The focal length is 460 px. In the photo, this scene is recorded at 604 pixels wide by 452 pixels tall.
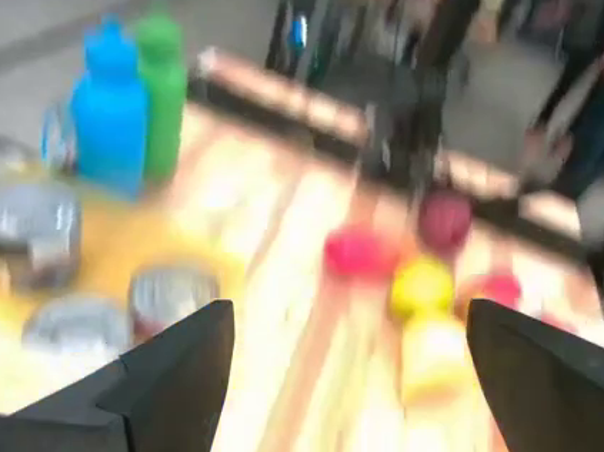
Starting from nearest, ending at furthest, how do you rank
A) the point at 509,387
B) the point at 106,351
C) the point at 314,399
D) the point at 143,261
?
the point at 509,387, the point at 106,351, the point at 314,399, the point at 143,261

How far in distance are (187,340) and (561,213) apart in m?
0.910

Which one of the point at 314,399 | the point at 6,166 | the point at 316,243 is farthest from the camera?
the point at 6,166

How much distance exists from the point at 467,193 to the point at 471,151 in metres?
2.199

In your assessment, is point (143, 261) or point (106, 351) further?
point (143, 261)

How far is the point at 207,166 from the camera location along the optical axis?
0.664 metres

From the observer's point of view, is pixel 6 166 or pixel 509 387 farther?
pixel 6 166

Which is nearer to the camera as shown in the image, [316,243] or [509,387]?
[509,387]

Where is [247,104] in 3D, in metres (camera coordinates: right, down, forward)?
(-0.094, -0.211, 0.812)

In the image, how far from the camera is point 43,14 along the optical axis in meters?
2.643

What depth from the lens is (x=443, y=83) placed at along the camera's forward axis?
653 mm

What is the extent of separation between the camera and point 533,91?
3858mm

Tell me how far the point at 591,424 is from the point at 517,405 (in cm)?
2.0

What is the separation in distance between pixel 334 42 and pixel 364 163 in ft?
7.021

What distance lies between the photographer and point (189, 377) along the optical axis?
7.6 centimetres

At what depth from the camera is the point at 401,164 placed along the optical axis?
73.3 cm

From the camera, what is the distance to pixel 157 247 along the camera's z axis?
0.490 m

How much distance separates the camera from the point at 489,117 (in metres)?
3.305

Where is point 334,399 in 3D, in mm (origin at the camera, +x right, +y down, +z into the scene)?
(32, 169, 443)

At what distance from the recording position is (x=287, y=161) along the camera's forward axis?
0.728 m

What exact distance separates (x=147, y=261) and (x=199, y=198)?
0.131 metres

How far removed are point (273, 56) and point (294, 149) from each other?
2028 millimetres

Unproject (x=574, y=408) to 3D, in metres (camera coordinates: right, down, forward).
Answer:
(0.042, 0.028, 0.069)
